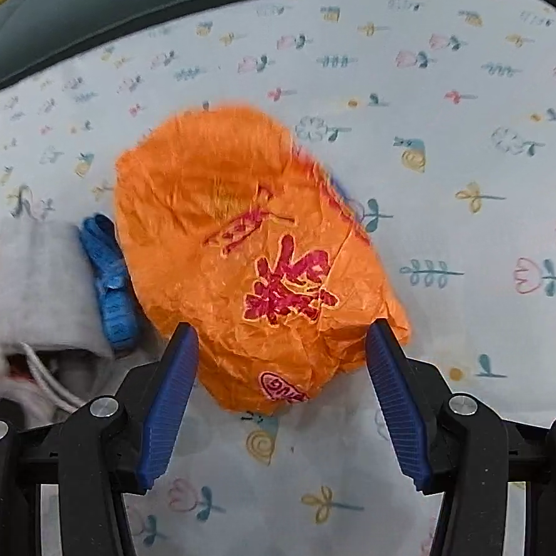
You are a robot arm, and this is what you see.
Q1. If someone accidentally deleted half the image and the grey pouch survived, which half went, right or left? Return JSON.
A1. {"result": "right"}

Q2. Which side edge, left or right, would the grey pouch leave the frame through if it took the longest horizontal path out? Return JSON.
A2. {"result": "right"}

